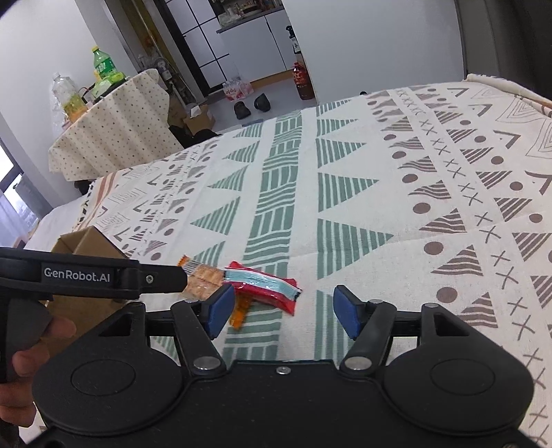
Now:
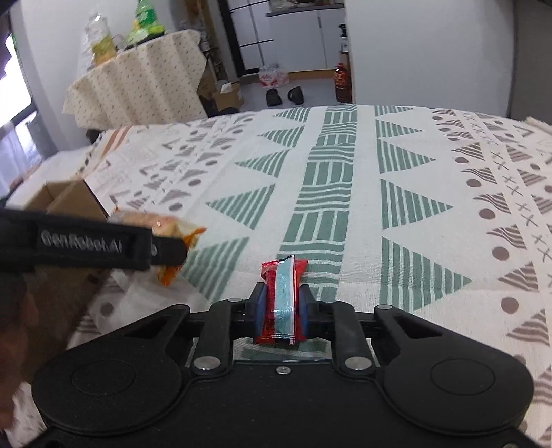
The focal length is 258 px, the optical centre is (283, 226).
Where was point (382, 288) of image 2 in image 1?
[320, 255]
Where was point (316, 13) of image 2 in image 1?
[264, 19]
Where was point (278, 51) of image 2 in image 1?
[237, 63]
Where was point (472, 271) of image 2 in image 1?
[394, 227]
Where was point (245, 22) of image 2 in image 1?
[199, 43]
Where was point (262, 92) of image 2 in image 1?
[230, 107]
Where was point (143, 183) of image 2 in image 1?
[139, 219]
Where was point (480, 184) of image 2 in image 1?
[405, 154]
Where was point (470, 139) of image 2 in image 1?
[400, 115]
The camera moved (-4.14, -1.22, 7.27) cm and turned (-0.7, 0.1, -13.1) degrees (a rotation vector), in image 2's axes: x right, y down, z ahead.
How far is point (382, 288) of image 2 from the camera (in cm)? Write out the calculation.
Same point in image 1: (320, 255)
Lens distortion: too large to triangulate
Estimated depth ≈ 16.5 cm
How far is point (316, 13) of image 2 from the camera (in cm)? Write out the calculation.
Same point in image 1: (264, 19)
Lens distortion: too large to triangulate
Estimated depth ≈ 175.5 cm
